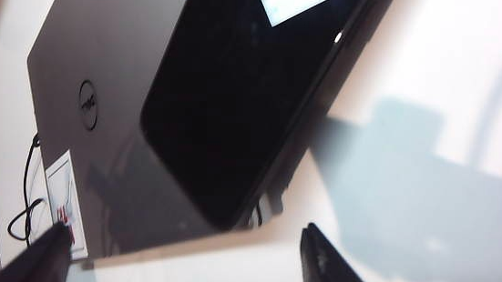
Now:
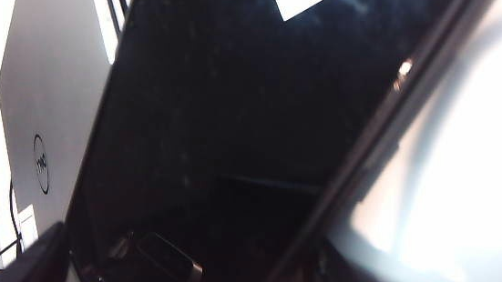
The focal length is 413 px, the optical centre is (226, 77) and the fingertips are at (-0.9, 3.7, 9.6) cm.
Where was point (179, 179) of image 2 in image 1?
[249, 42]
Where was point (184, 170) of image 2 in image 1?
[253, 35]
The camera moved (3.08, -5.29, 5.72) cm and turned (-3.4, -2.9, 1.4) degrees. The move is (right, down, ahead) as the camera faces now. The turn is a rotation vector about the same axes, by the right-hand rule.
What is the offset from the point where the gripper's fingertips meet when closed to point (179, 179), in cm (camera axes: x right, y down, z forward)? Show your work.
Same point in image 1: (249, 42)
Lens distortion: small
Without the rotation = (249, 42) rotated by (3.4, 2.9, -1.4) degrees = (269, 16)
Shift in y = 16 - 179 = -163 px
Pixels from centre = 16 - 77 = -61 px
Depth = (focal length * move down - pixels from centre * move ahead) / shift = (413 * (-5.29) - (-61) * 5.72) / (-163) = (-2184.77 - (-348.92)) / (-163) = -1835.85 / (-163) = 11.3 cm
Right of the camera = (x - centre x) * depth / focal length = (179 - 226) * 11.3 / 413 = -1.3 cm
Down from the camera = (y - centre y) * depth / focal length = (179 - 77) * 11.3 / 413 = 2.8 cm
From the fingertips = (right, down, depth) - fingertips = (-1.3, 2.8, 11.3) - (-0.9, 3.7, 9.6) = (-0.4, -0.9, 1.7) cm
If I closed now, would that point be between the fingertips? no
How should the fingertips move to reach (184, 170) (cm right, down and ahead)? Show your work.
Same point in image 1: (253, 35)
Lens distortion: small
Without the rotation = (253, 35) rotated by (3.4, 2.9, -1.4) degrees = (273, 9)
Shift in y = 9 - 170 = -161 px
Pixels from centre = 9 - 77 = -68 px
Depth = (focal length * move down - pixels from centre * move ahead) / shift = (413 * (-5.29) - (-68) * 5.72) / (-161) = (-2184.77 - (-388.96)) / (-161) = -1795.81 / (-161) = 11.2 cm
Right of the camera = (x - centre x) * depth / focal length = (184 - 226) * 11.2 / 413 = -1.1 cm
Down from the camera = (y - centre y) * depth / focal length = (170 - 77) * 11.2 / 413 = 2.5 cm
From the fingertips = (right, down, depth) - fingertips = (-1.1, 2.5, 11.2) - (-0.9, 3.7, 9.6) = (-0.2, -1.2, 1.6) cm
If I closed now, would that point be between the fingertips? no
